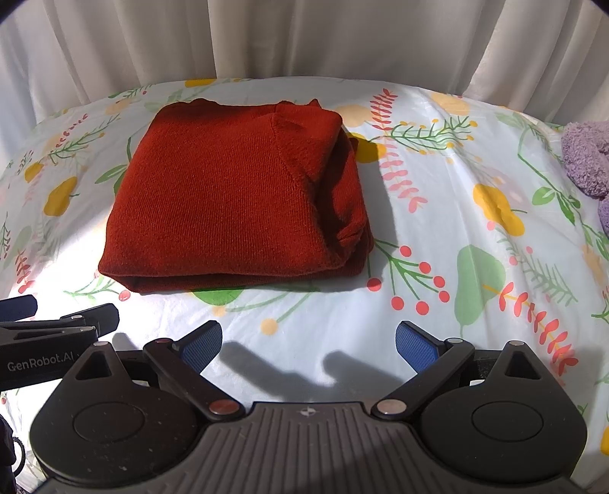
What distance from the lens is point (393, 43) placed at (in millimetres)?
358

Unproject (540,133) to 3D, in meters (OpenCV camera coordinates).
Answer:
(0.346, -0.189, 0.296)

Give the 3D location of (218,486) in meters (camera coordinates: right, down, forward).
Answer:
(-0.016, 0.039, 0.035)

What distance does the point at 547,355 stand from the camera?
0.525ft

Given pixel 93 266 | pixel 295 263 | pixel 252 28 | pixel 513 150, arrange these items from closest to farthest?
pixel 295 263
pixel 93 266
pixel 513 150
pixel 252 28

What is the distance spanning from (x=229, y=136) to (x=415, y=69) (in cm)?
38.8

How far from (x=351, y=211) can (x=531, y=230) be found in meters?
0.193

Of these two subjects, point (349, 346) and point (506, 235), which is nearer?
point (349, 346)

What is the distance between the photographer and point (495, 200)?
23.7cm

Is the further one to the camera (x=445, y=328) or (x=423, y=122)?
(x=423, y=122)

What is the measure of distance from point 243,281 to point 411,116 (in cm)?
27.3

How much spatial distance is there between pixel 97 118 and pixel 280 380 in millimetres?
482

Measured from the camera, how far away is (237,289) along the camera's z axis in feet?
0.650

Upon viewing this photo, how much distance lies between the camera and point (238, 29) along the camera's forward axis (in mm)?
322

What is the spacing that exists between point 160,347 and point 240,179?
134mm

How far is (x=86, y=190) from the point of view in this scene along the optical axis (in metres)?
0.258

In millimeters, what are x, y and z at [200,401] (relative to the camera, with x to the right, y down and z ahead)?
(-26, 33, 58)

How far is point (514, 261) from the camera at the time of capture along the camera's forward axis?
200mm

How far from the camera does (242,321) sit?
0.188 metres

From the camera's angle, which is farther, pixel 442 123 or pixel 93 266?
pixel 442 123

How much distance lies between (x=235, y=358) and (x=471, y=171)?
0.278 meters

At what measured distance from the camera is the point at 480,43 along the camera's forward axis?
1.019 feet

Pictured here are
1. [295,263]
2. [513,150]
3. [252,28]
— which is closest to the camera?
[295,263]
